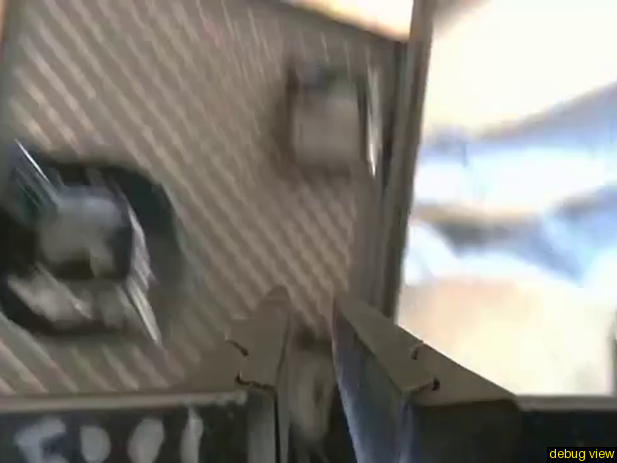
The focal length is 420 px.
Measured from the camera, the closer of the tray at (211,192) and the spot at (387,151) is the tray at (211,192).
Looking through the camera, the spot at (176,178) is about nine inches away.
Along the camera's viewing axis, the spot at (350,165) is eleven inches out.
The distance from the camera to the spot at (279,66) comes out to ten inches.
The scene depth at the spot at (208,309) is nine inches.
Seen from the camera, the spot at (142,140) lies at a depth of nine inches.
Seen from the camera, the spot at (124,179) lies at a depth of nine inches.
